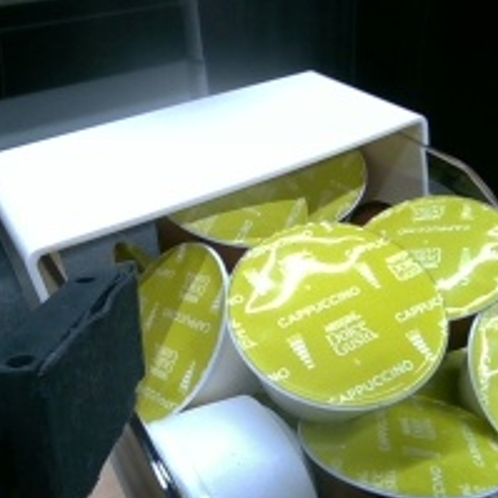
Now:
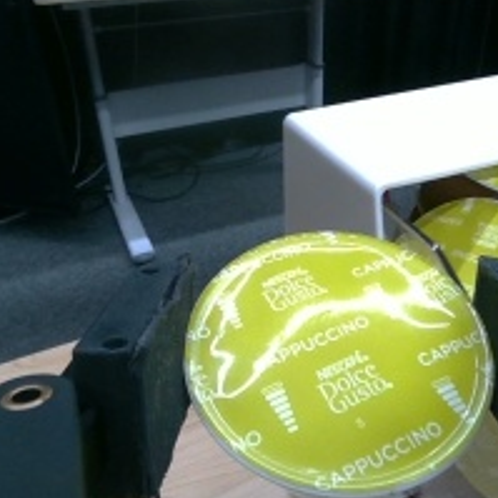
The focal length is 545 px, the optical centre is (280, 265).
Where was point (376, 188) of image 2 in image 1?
[28, 255]
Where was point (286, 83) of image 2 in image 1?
[169, 81]
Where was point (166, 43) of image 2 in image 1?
[33, 49]
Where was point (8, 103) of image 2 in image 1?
out of view
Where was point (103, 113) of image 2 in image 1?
out of view
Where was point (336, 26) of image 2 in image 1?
[215, 19]
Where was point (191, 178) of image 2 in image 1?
hidden
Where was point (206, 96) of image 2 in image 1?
[84, 101]
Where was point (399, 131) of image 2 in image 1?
[96, 170]
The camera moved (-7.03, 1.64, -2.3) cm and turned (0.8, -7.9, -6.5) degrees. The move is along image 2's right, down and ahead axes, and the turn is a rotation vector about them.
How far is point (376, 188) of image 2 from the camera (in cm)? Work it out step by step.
In image 1: (28, 255)
Lens distortion: small
Corrected for the turn = (28, 255) rotated by (-0.8, 7.9, 6.5) degrees = (116, 240)
Shift in x = 116 − 376 = -260 px
Pixels from centre = 116 − 280 = -164 px
Depth = (focal length × move right − pixels from centre × move ahead) / shift = (545 × (-7.03) − (-164) × (-2.3)) / (-260) = (-3831.35 − 377.2) / (-260) = -4208.55 / (-260) = 16.2 cm
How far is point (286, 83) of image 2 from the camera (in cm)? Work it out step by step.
In image 1: (169, 81)
Lens distortion: small
Corrected for the turn = (169, 81) rotated by (-0.8, 7.9, 6.5) degrees = (266, 85)
Shift in x = 266 − 286 = -20 px
Pixels from centre = 266 − 280 = -14 px
Depth = (focal length × move right − pixels from centre × move ahead) / shift = (545 × (-7.03) − (-14) × (-2.3)) / (-20) = (-3831.35 − 32.2) / (-20) = -3863.55 / (-20) = 193.2 cm
